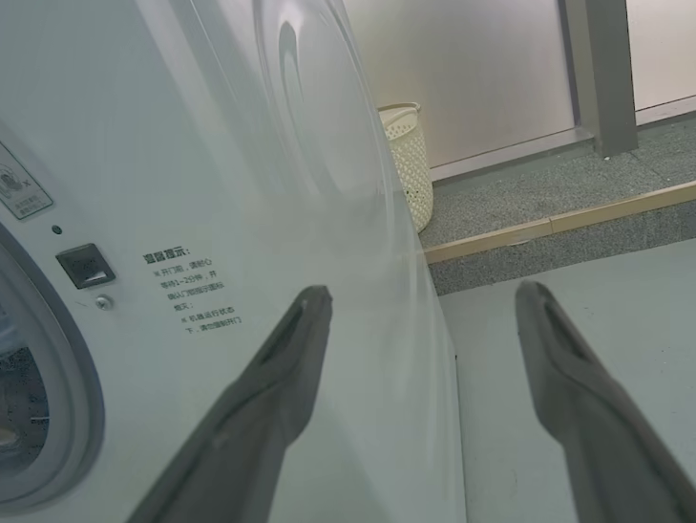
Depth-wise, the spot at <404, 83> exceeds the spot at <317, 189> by 78.8 centimetres.
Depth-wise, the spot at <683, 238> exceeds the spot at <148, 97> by 62.6 centimetres.
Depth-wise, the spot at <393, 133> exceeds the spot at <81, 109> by 65.4 centimetres.
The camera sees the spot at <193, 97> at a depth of 20.0 centimetres.
